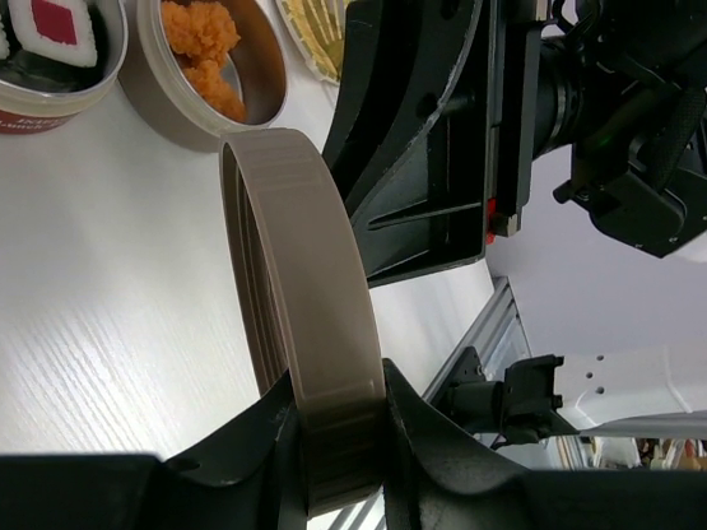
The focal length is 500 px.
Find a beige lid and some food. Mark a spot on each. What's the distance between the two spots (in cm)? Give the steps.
Beige lid: pixel (302, 289), depth ~ 10.0 cm
Food: pixel (200, 28), depth ~ 33.4 cm
Gap across the image ~ 20.4 cm
Depth gap = 33.4 - 10.0 = 23.4 cm
Distance = sqrt(gap across the image**2 + depth gap**2) = sqrt(20.4**2 + 23.4**2) = 31.0 cm
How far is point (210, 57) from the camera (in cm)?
34.5
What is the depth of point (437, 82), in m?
0.169
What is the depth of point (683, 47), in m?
0.204
